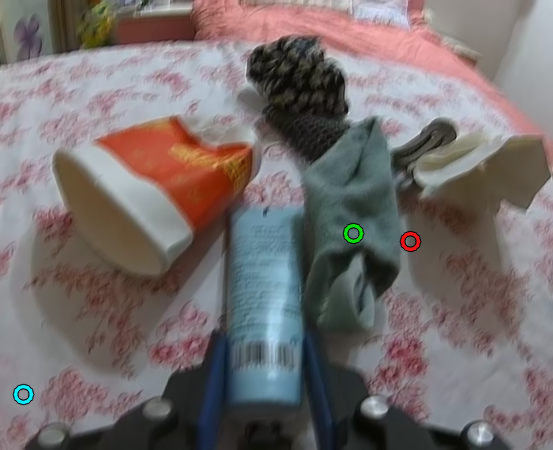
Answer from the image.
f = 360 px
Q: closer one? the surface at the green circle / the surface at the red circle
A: the surface at the green circle
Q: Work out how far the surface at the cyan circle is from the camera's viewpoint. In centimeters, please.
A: 9.5 cm
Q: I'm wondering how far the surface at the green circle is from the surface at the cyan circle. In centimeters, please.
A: 14.2 cm
